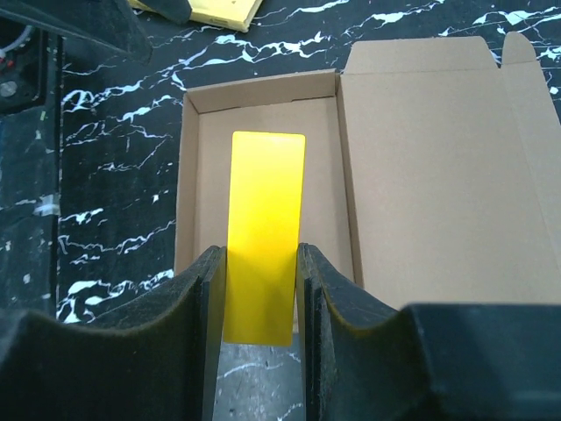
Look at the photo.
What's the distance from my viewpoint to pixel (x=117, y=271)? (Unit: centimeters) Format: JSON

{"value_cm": 29.2}

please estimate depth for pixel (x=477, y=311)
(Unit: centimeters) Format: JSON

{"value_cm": 3.3}

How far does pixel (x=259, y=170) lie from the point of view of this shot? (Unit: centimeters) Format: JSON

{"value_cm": 13.5}

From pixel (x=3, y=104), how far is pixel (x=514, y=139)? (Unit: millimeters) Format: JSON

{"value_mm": 493}

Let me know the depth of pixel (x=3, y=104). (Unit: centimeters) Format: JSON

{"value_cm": 36.8}

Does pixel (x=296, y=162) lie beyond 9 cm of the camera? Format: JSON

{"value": true}

